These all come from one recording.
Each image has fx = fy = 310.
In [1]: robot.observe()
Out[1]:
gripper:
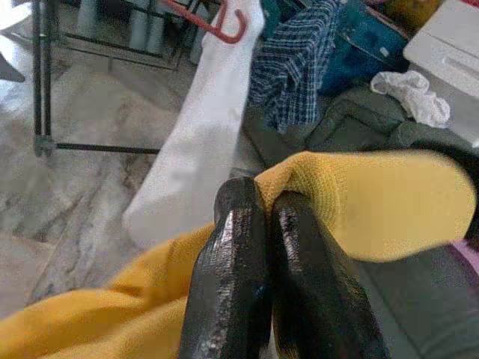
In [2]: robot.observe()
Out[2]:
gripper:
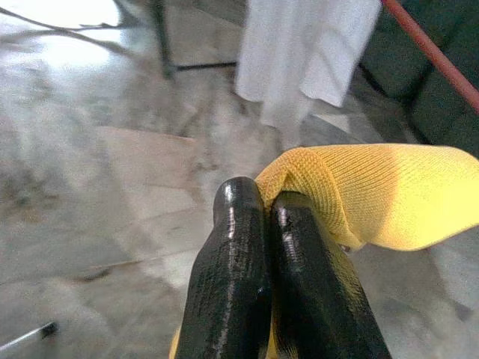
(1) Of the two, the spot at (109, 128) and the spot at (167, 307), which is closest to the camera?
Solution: The spot at (167, 307) is the nearer one.
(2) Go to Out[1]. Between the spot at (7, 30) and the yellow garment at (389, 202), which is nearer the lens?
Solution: The yellow garment at (389, 202) is nearer the lens.
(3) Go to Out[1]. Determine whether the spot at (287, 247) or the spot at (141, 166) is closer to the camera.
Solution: The spot at (287, 247) is nearer.
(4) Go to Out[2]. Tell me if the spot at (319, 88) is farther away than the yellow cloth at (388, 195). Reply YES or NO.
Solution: YES
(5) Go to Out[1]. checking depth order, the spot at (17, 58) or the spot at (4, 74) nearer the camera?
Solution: The nearer one is the spot at (4, 74).
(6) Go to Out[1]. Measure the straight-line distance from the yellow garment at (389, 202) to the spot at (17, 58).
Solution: Best guess: 58 inches.
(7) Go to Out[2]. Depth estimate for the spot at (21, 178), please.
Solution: Approximately 34 inches.
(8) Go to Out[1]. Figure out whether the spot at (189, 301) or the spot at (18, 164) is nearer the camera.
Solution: It looks like the spot at (189, 301) is nearer.
